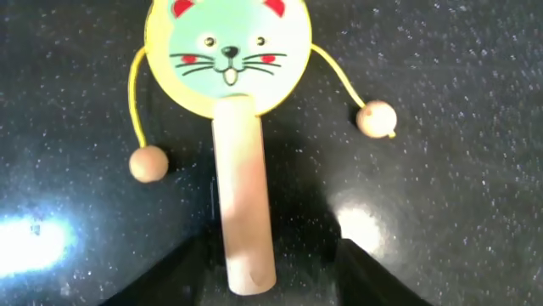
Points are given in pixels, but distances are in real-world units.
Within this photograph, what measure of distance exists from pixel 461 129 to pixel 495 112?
0.014 m

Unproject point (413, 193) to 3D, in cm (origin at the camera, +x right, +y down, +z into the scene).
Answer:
(5.2, 1.4, 10.1)

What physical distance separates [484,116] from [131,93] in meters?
0.124

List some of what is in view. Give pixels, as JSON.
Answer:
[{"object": "cat-faced rattle drum", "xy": [229, 59]}]

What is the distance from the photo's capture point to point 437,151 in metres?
0.100

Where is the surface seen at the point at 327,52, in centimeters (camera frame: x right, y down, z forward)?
(2.0, -3.6, 9.6)

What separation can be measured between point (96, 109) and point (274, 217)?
7.2 cm

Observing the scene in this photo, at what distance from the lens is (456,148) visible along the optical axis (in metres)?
0.101

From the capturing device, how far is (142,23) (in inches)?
3.69

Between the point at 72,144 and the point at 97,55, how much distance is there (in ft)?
0.105

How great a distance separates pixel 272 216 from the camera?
9.9 centimetres

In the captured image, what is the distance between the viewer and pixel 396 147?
3.92 inches

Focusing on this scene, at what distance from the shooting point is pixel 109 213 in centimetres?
9.7

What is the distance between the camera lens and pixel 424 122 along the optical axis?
9.9cm

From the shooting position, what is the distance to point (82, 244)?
0.097 m
